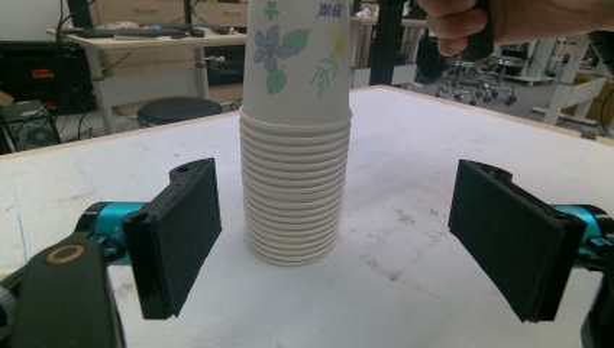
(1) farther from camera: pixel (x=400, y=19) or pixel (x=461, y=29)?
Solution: pixel (x=400, y=19)
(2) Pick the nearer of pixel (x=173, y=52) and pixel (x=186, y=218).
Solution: pixel (x=186, y=218)
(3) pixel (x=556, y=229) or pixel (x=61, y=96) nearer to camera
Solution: pixel (x=556, y=229)
